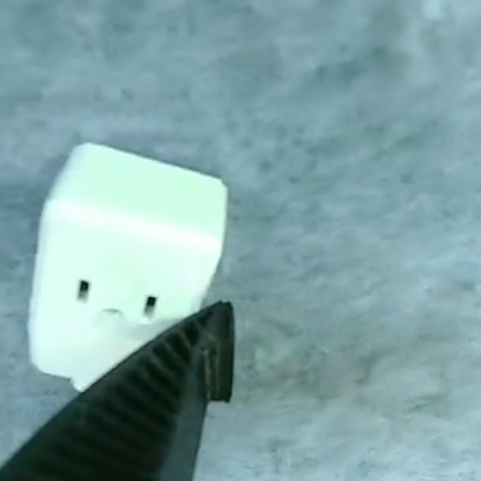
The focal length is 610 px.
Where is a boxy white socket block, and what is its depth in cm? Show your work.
Pixel: (131, 223)
Edges: (37, 253), (203, 299)
Apparent size = √((203 − 37)² + (299 − 253)²) = 172 px
Physical size ≈ 3.1 cm
Depth = focal length × physical size / apparent size = 610 × 3.1 / 172 = 11.0 cm
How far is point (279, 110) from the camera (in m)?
0.111
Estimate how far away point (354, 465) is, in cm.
19.9
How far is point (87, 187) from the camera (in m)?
0.105
